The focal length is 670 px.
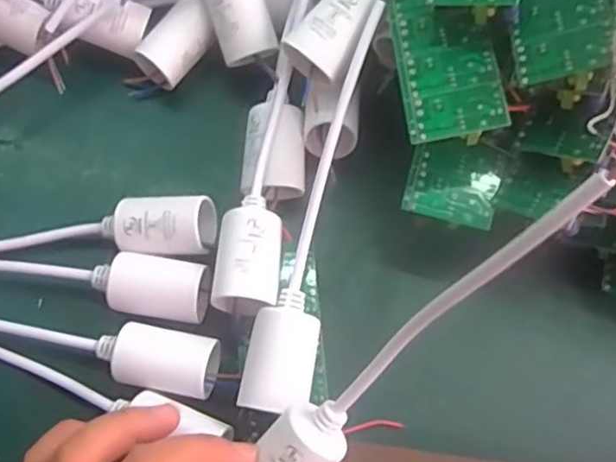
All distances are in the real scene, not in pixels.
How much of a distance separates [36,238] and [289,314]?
13.8 cm

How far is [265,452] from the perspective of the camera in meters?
0.25

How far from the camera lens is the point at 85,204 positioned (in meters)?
0.34

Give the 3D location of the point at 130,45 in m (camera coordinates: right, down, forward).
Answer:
(-0.093, -0.096, 0.349)

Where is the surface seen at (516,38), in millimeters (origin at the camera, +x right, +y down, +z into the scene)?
(81, -76, 275)

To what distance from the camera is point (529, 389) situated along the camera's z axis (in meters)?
0.31

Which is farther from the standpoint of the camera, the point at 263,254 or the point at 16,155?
the point at 16,155

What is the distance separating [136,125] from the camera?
0.36 metres

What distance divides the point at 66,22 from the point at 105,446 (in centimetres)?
21.6

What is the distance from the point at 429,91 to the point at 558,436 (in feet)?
0.53

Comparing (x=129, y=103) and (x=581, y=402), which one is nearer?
(x=581, y=402)

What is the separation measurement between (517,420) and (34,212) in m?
0.26

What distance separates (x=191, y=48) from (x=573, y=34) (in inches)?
7.15

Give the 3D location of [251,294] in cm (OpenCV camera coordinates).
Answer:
(-2.5, 2.8, 28.6)

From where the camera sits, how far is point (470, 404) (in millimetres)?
307

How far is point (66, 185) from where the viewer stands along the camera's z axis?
13.36 inches

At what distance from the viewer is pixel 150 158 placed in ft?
1.17

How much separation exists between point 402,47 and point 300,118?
0.06 m

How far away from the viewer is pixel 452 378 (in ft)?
1.02

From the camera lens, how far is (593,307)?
327mm
